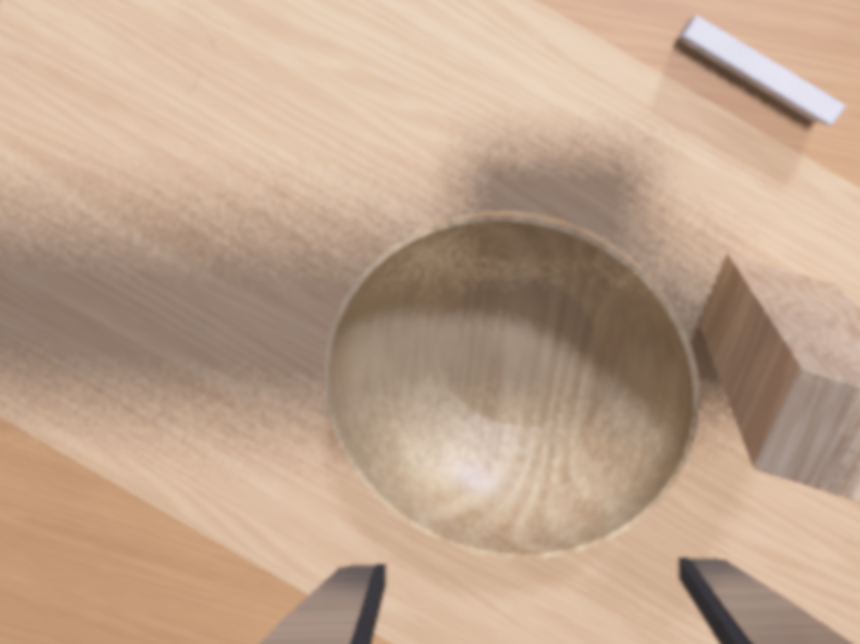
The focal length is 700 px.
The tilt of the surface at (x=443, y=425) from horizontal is 33 deg.
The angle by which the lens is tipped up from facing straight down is 25 deg.
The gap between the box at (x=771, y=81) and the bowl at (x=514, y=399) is 7.4 cm.
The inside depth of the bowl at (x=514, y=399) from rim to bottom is 4.5 cm.
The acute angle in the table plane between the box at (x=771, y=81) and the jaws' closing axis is 30 deg.
